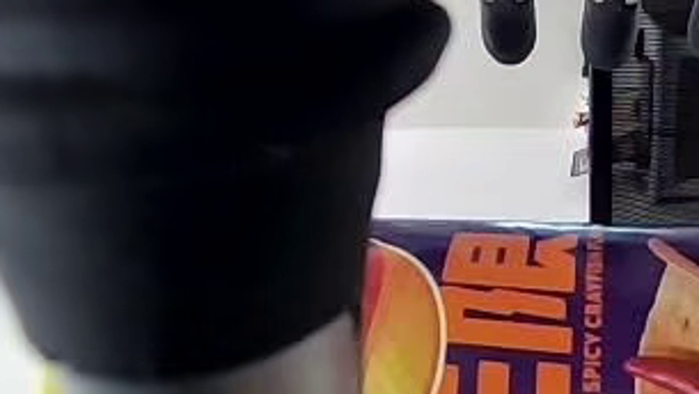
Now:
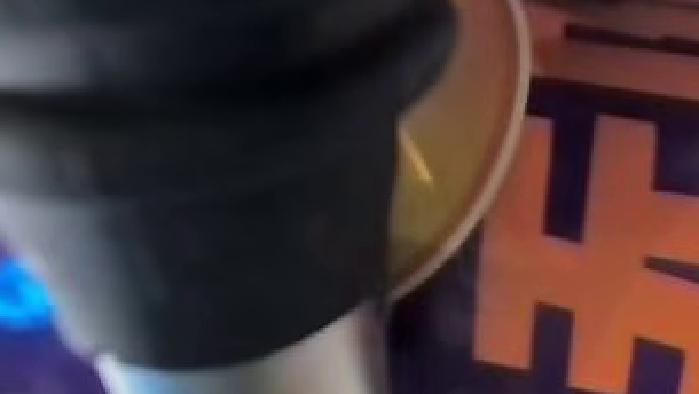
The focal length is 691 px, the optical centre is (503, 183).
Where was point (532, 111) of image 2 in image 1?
moved
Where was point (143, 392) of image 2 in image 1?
on the gripper
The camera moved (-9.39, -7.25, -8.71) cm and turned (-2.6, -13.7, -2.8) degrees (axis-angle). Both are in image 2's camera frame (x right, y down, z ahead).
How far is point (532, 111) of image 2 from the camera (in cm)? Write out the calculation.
Match in image 1: it moved, so can't triangulate
Depth ≈ 8.1 cm
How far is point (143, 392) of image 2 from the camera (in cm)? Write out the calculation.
Match in image 1: it moves with the camera, so can't triangulate
Depth ≈ 6.5 cm
